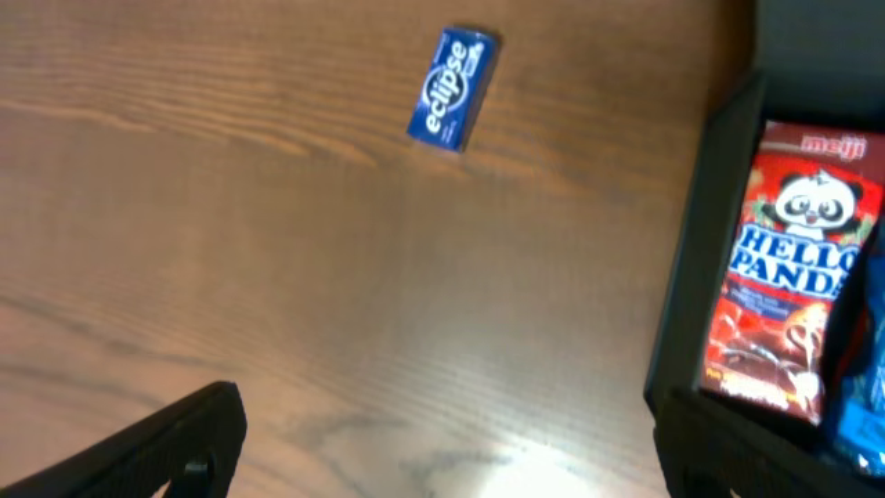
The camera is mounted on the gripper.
Input: Suppose the image is mirrored top-to-bottom; is the blue packet at (x=452, y=90) then positioned lower in it than the red packet at (x=812, y=198)?
Output: yes
Input: With a dark bar growing down from the image's top, would the blue packet at (x=452, y=90) stay uncovered longer than the red packet at (x=812, y=198)?
Output: no
Input: Of the red packet at (x=812, y=198) and the blue packet at (x=452, y=90), how many sit further left in the photo than the blue packet at (x=452, y=90): none or one?
Output: none
Input: If one person said the red packet at (x=812, y=198) is left of the blue packet at (x=452, y=90) and another said the blue packet at (x=452, y=90) is left of the red packet at (x=812, y=198), which claim would be right, the second claim or the first claim?
Output: the second claim
